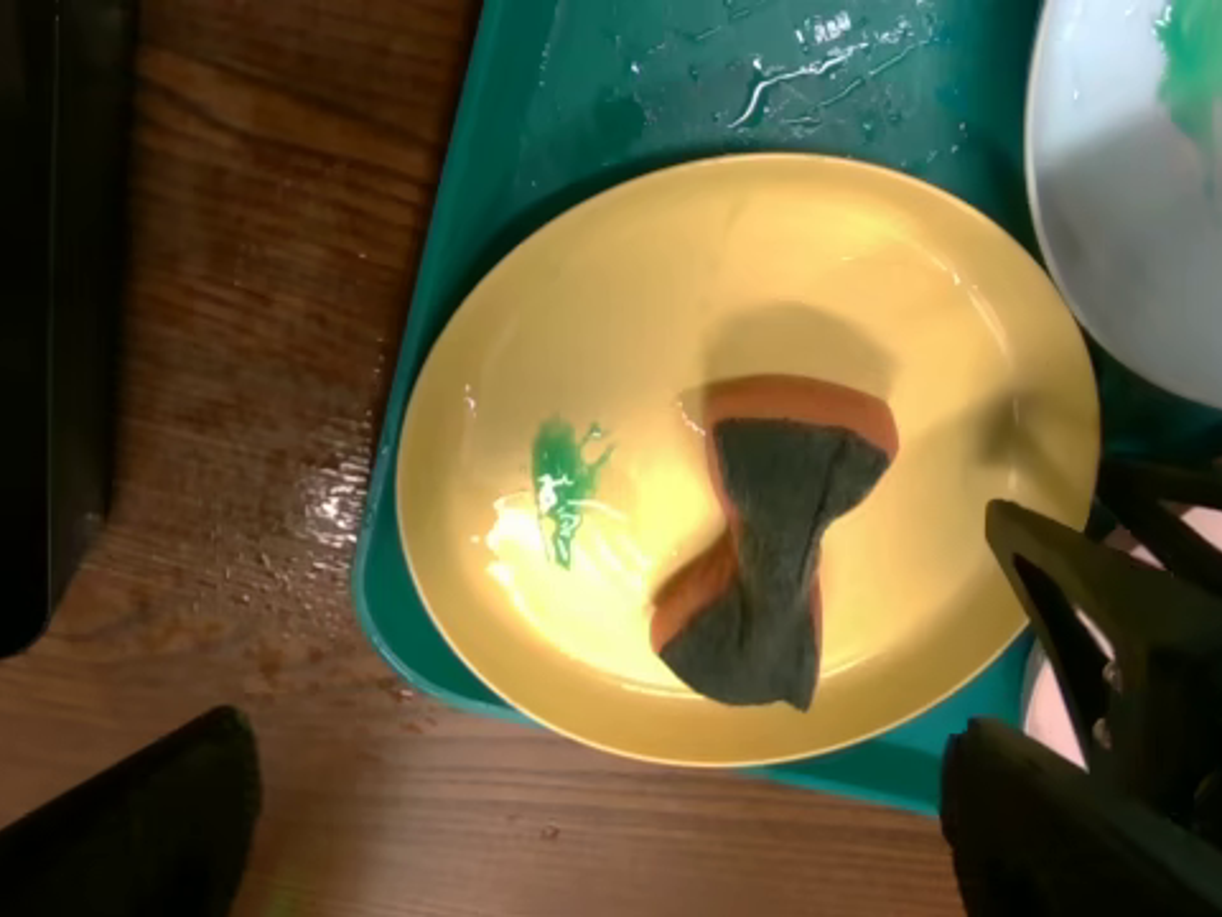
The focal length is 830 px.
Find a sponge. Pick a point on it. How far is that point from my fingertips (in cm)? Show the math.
Where the fingertips would meet: at (594, 753), depth ≈ 9.5 cm
Sponge: at (767, 574), depth ≈ 21.8 cm
Forward = object depth - fingertip depth = 21.8 - 9.5 = 12.3 cm
Right of the fingertips ≈ 4.4 cm
Down from the fingertips ≈ -0.4 cm
Total distance = √(forward² + right² + down²) = √(12.3² + 4.4² + (-0.4)²) = 13.1 cm
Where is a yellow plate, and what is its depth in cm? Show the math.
Location: (958, 332)
Edge pixels: (398, 459), (1095, 459)
Apparent span = 1095 - 398 = 697 px
Real span ≈ 18.7 cm
Depth = focal length × real span / apparent span = 830 × 18.7 / 697 = 22.3 cm
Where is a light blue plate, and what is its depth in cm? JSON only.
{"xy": [1213, 255], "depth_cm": 21.3}
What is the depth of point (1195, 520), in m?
0.212
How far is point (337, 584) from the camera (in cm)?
25.8
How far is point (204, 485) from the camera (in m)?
0.242
